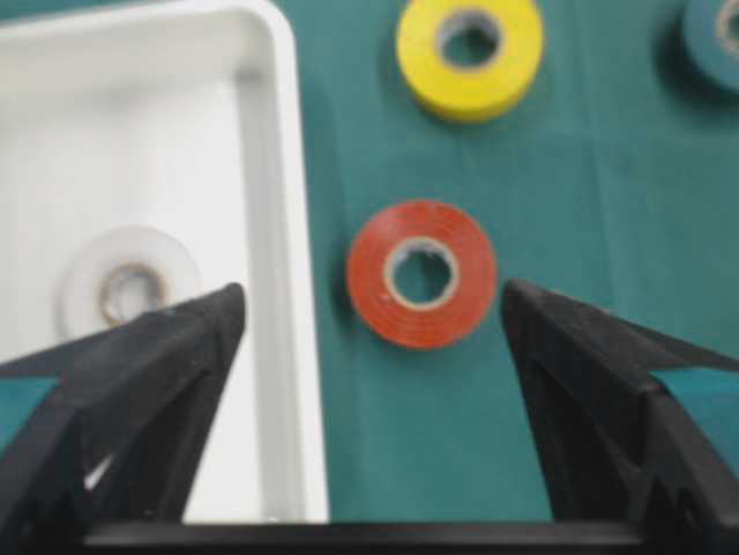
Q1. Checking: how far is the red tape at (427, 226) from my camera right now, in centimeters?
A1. 37.0 cm

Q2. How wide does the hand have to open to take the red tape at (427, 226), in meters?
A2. 0.074 m

